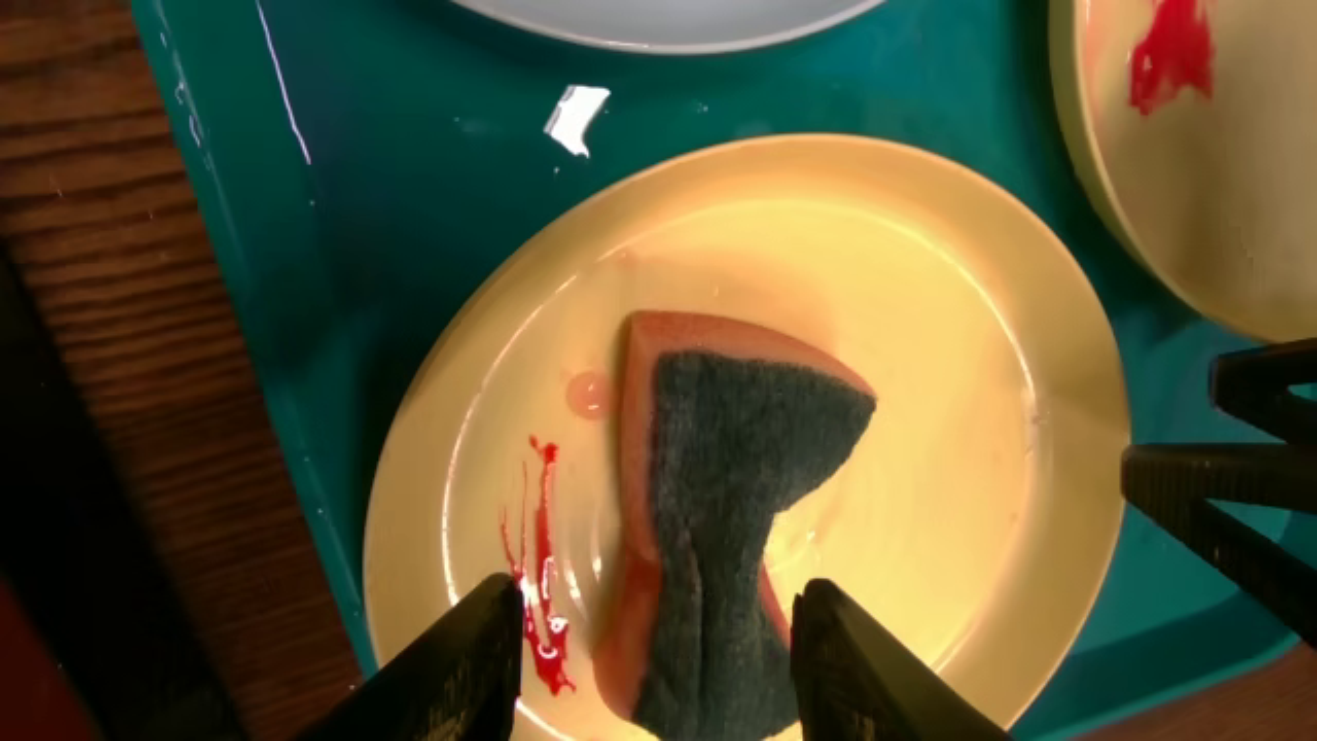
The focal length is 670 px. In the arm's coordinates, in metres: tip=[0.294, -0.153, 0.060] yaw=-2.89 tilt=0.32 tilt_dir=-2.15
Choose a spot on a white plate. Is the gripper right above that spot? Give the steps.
White plate: pixel (702, 31)
Spot straight below the gripper: (591, 452)
Error right in the image: about 0.021 m
Error up in the image: about 0.089 m
Image right, in the arm's axes = (cos(yaw), sin(yaw)) = (cos(-2.89), sin(-2.89)) = (-0.969, -0.249)
Image up, in the arm's axes = (-sin(yaw), cos(yaw)) = (0.249, -0.969)
Move = error right * image right + error up * image up = 0.021 * (-0.969, -0.249) + 0.089 * (0.249, -0.969) = (0.002, -0.091) m
Target = tip + move = (0.294, -0.153) + (0.002, -0.091) = (0.296, -0.244) m
Distance to move = sqrt(0.002^2 + (-0.091)^2) = 0.091 m
Lined up (within 0.02 m)? 0.091 >= 0.02, so no
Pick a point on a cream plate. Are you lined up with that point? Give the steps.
Cream plate: pixel (834, 237)
Spot straight below the gripper: (591, 452)
Error right in the image: about 0.058 m
Error up in the image: about 0.050 m
Image right, in the arm's axes = (cos(yaw), sin(yaw)) = (cos(-2.89), sin(-2.89)) = (-0.969, -0.249)
Image up, in the arm's axes = (-sin(yaw), cos(yaw)) = (0.249, -0.969)
Move = error right * image right + error up * image up = 0.058 * (-0.969, -0.249) + 0.050 * (0.249, -0.969) = (-0.044, -0.063) m
Target = tip + move = (0.294, -0.153) + (-0.044, -0.063) = (0.250, -0.216) m
Distance to move = sqrt((-0.044)^2 + (-0.063)^2) = 0.077 m
Lined up (within 0.02 m)? 0.077 >= 0.02, so no
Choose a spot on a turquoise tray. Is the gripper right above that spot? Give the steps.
Turquoise tray: pixel (381, 171)
Spot straight below the gripper: (591, 452)
Error right in the image: about -0.041 m
Error up in the image: about 0.063 m
Image right, in the arm's axes = (cos(yaw), sin(yaw)) = (cos(-2.89), sin(-2.89)) = (-0.969, -0.249)
Image up, in the arm's axes = (-sin(yaw), cos(yaw)) = (0.249, -0.969)
Move = error right * image right + error up * image up = -0.041 * (-0.969, -0.249) + 0.063 * (0.249, -0.969) = (0.055, -0.051) m
Target = tip + move = (0.294, -0.153) + (0.055, -0.051) = (0.349, -0.204) m
Distance to move = sqrt(0.055^2 + (-0.051)^2) = 0.075 m
Lined up (within 0.02 m)? 0.075 >= 0.02, so no
